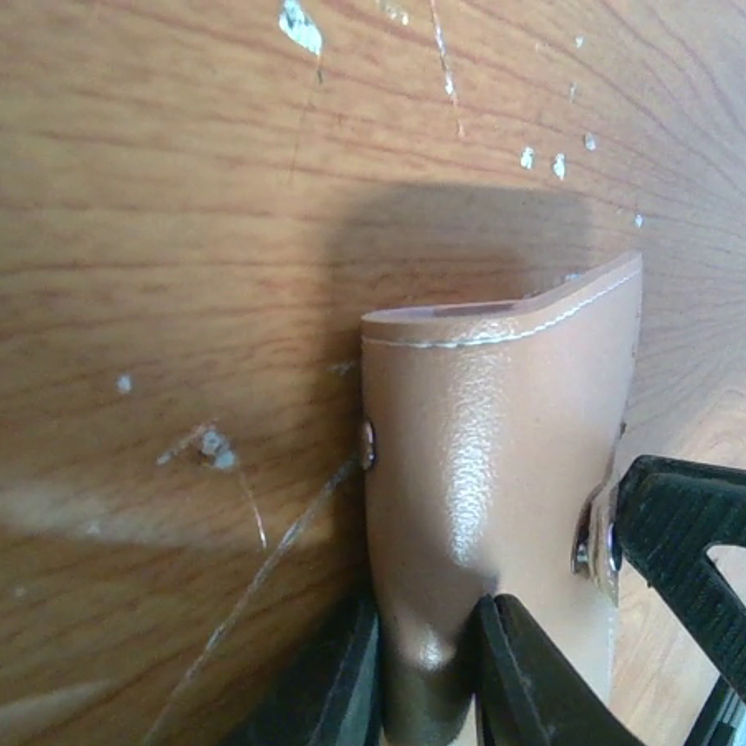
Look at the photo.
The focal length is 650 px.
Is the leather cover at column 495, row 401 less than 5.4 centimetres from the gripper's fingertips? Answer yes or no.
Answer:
Yes
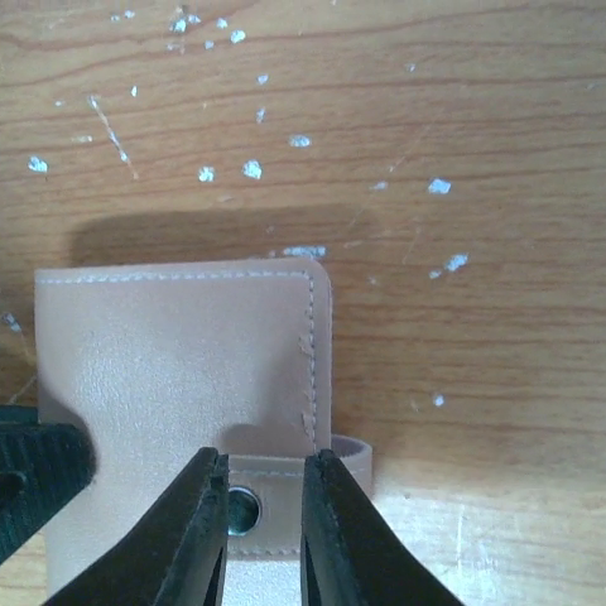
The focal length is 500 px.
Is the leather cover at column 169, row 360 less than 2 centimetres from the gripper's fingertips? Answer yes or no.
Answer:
No
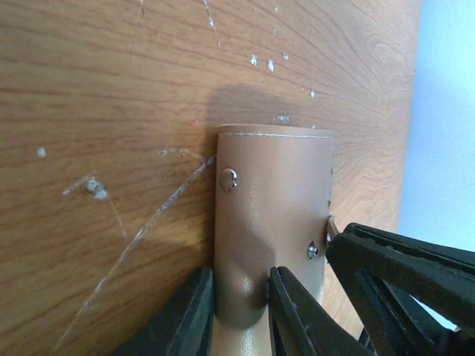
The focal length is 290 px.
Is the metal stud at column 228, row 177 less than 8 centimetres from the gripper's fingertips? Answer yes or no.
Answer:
Yes
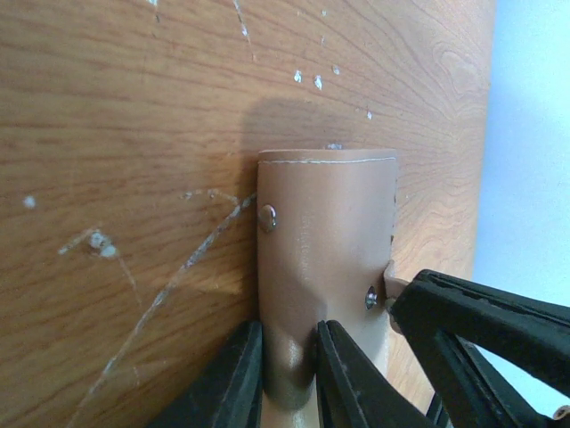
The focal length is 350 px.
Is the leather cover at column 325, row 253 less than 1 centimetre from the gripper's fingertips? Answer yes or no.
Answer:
No
